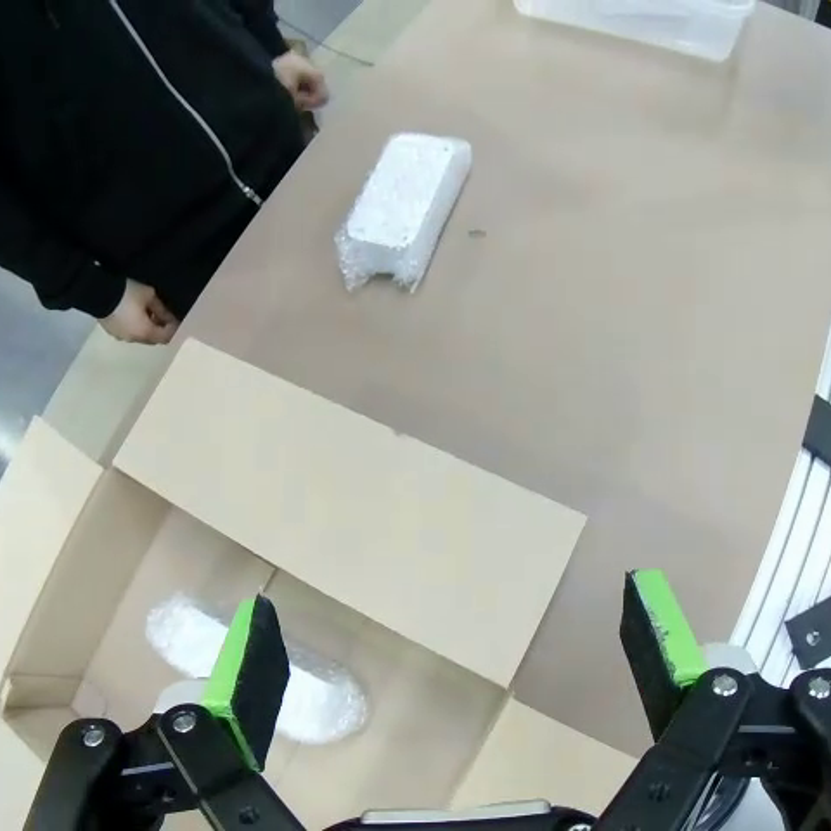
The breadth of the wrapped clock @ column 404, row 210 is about 87 millimeters.
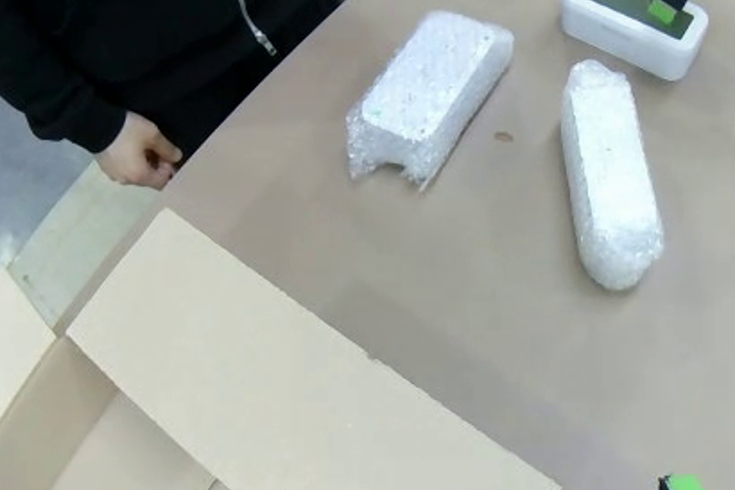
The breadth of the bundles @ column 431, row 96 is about 85 millimeters.
